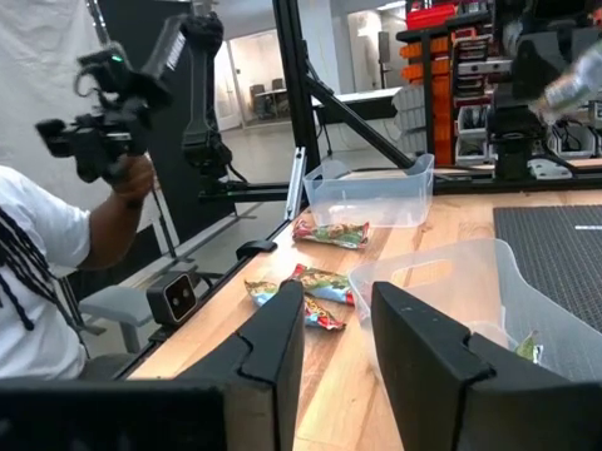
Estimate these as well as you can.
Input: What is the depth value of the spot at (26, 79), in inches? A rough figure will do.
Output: 81 in
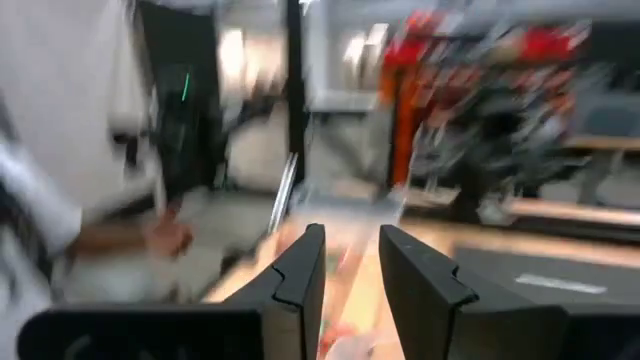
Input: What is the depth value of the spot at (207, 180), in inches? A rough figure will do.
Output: 31 in
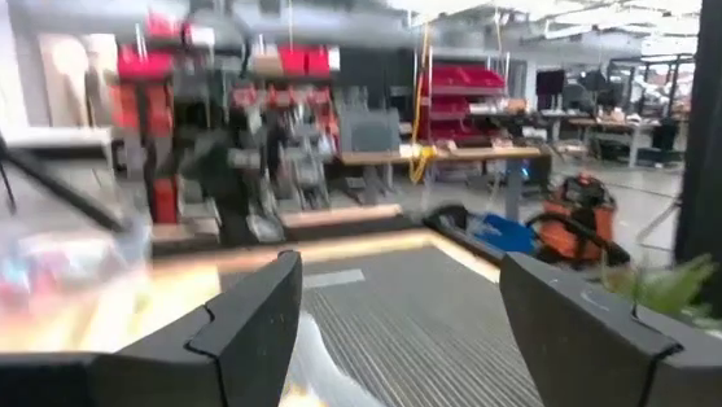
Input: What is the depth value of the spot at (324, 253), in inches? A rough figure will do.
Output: 27 in
